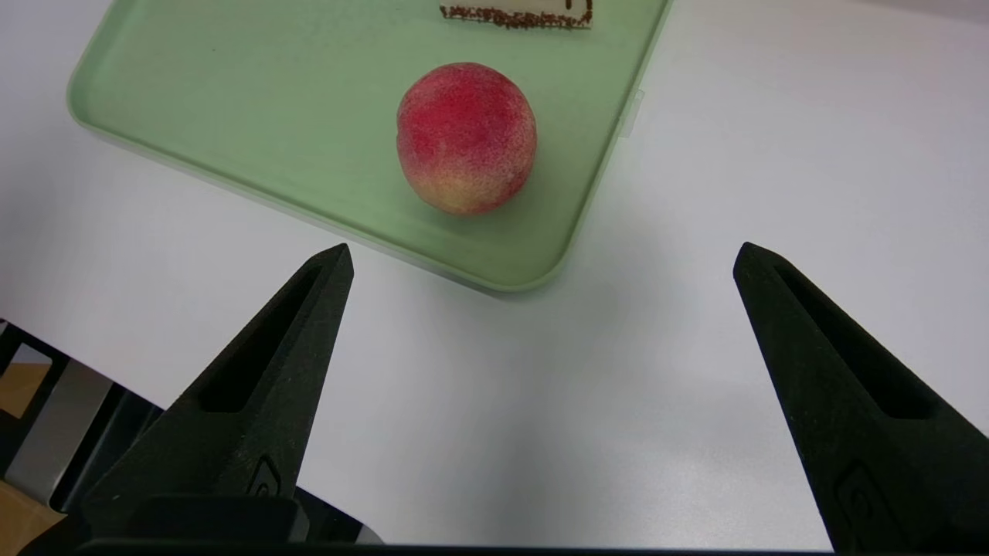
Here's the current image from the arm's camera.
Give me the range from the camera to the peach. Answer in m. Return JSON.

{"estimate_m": 0.228}

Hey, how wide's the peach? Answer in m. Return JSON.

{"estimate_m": 0.069}

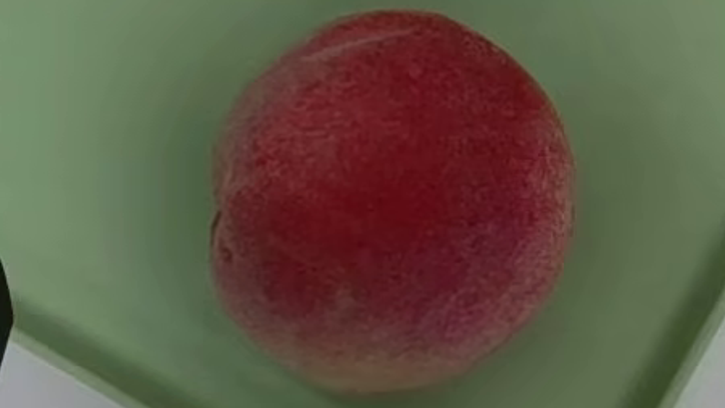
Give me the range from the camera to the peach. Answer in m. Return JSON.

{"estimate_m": 0.170}

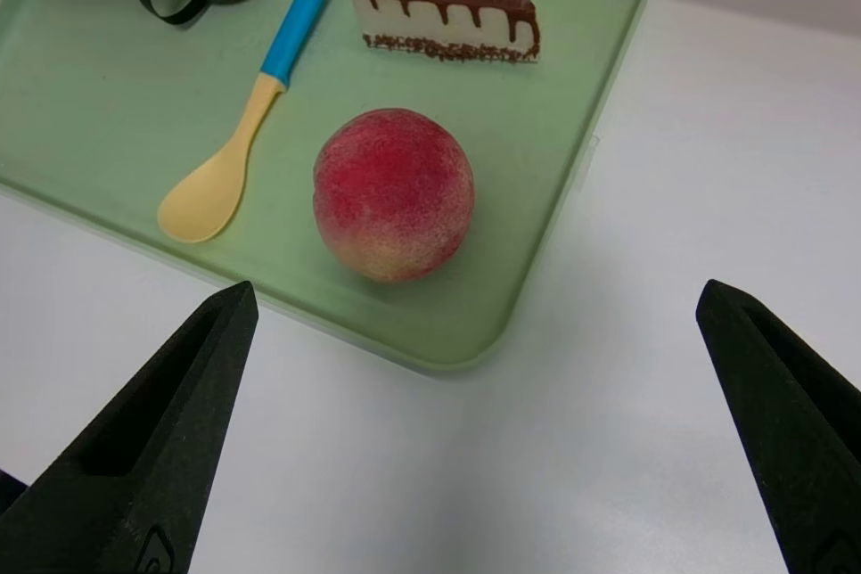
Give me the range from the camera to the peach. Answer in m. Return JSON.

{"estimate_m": 0.228}

